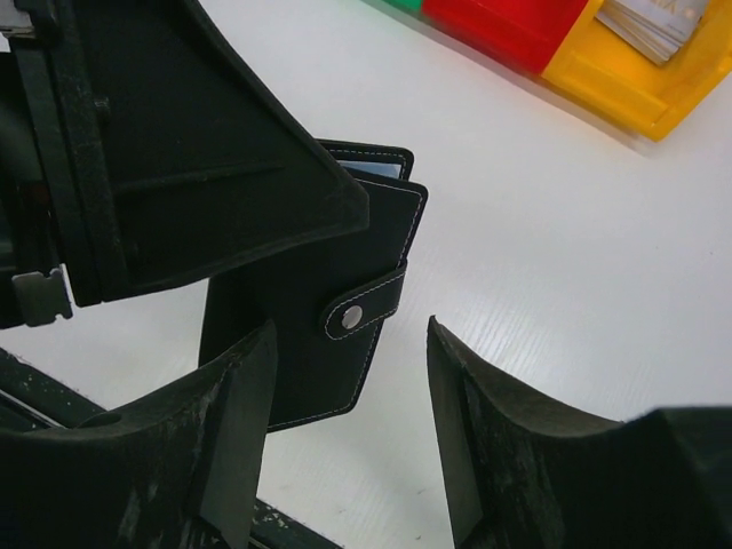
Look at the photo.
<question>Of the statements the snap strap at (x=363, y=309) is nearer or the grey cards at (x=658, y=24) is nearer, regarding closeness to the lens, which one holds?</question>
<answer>the snap strap is nearer</answer>
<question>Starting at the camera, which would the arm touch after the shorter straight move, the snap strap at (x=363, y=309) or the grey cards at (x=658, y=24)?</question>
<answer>the snap strap</answer>
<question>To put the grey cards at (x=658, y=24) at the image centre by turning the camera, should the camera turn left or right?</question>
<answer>right</answer>
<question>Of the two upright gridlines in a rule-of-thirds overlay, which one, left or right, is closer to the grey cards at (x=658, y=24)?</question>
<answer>right</answer>
